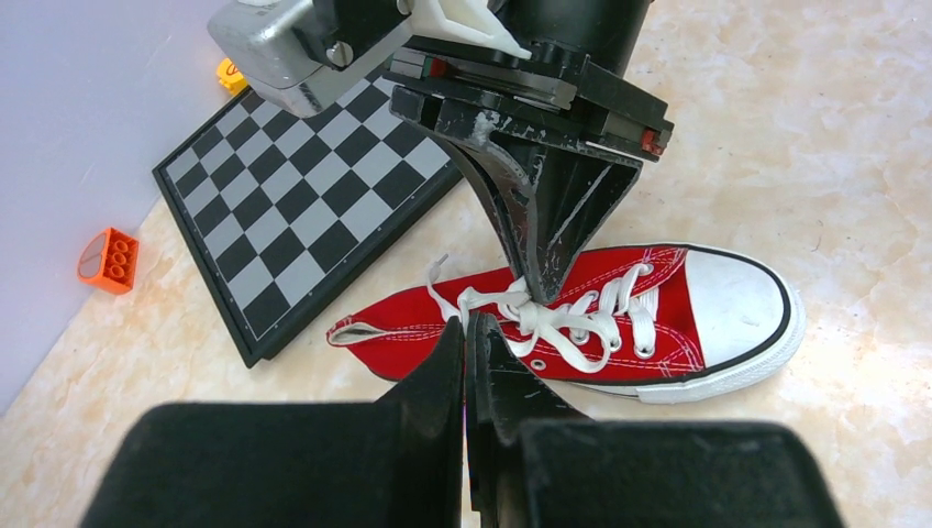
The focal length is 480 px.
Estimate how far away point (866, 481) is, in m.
0.22
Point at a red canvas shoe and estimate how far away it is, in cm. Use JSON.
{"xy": [670, 325], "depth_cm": 23.5}
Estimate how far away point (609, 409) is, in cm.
26.8
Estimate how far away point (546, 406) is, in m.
0.08
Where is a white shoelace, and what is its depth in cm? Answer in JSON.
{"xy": [539, 319], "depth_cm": 23.9}
